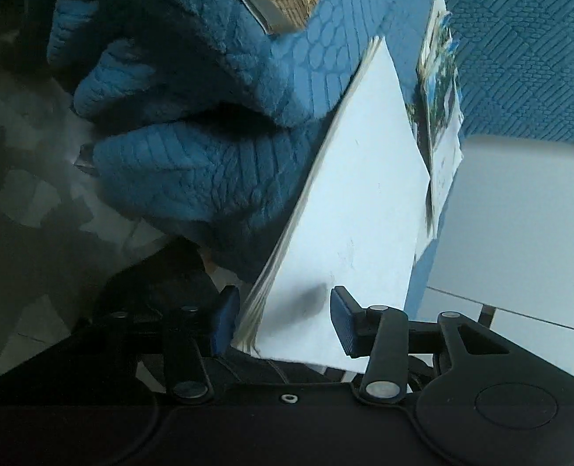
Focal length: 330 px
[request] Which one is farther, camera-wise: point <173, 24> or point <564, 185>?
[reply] point <564, 185>
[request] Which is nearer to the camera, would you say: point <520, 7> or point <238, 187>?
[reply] point <238, 187>
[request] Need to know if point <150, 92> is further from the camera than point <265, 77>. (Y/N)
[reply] Y
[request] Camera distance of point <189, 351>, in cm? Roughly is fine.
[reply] 8
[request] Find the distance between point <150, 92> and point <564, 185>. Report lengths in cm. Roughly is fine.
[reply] 69
